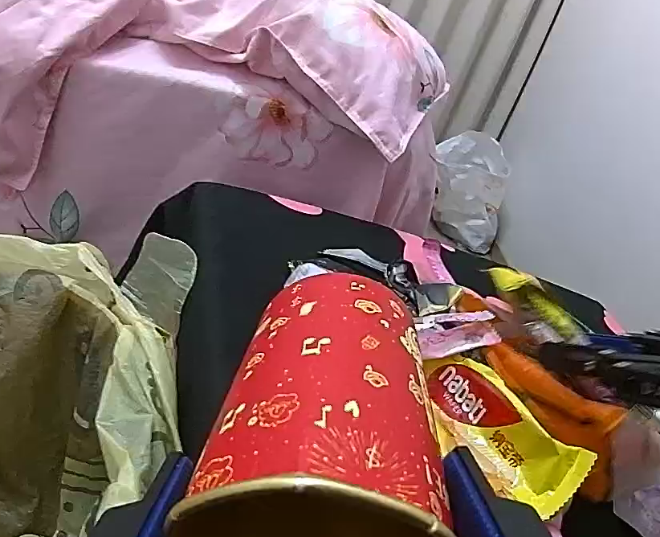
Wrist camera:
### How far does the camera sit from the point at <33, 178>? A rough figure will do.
Roughly 0.49 m.

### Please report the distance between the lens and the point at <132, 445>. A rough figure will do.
Roughly 0.19 m.

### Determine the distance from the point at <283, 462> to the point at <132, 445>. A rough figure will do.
Roughly 0.15 m.

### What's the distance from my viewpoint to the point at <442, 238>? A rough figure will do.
Roughly 1.88 m.

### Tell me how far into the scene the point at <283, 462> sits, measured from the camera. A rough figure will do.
Roughly 0.07 m.

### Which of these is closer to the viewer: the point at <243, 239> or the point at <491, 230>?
The point at <243, 239>.

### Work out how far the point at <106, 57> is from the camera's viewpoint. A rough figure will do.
Roughly 0.45 m.

